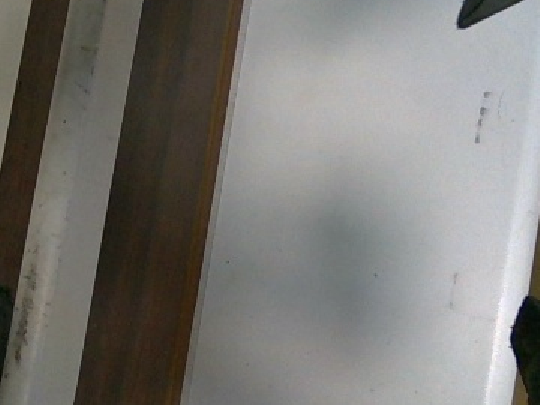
1. Distance from the jaw tips to the handle along the approach axis? Answer in mm. Reply in plain English.
8 millimeters along the approach axis.
2. how far is the handle off the gripper centerline, left or right? Answer in mm. Reply in plain English.
27 millimeters left, approximately.
